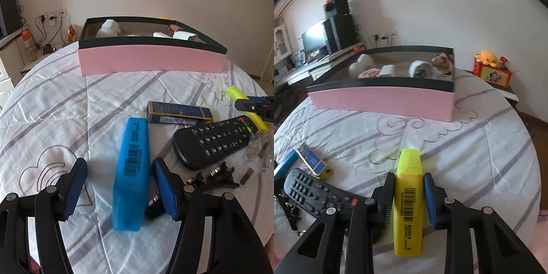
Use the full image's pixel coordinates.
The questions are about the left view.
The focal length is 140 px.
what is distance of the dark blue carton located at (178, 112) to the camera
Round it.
14 centimeters
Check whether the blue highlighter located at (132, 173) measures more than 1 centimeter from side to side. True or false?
true
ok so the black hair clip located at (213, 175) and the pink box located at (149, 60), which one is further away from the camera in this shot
the pink box
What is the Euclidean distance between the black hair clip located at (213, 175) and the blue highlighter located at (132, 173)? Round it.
7 centimeters
